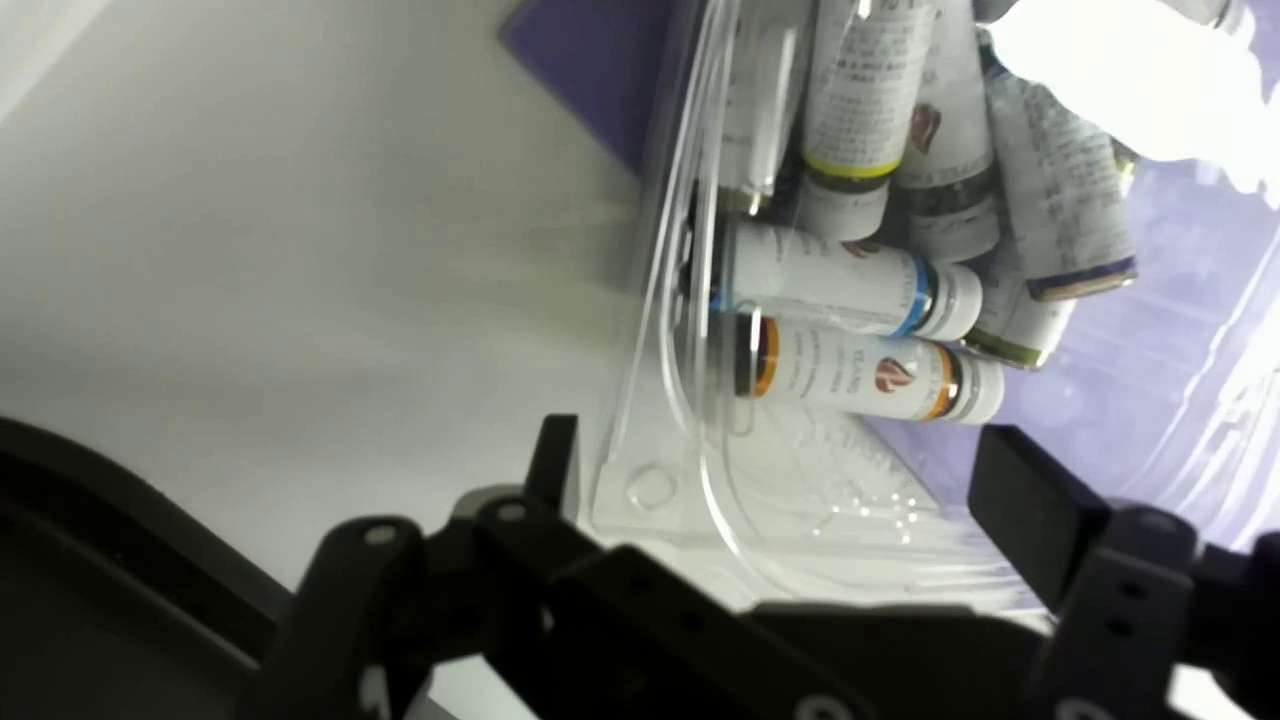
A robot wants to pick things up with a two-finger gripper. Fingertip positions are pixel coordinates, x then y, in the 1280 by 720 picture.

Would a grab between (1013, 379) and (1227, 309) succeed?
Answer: No

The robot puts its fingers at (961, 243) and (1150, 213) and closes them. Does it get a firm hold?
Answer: Yes

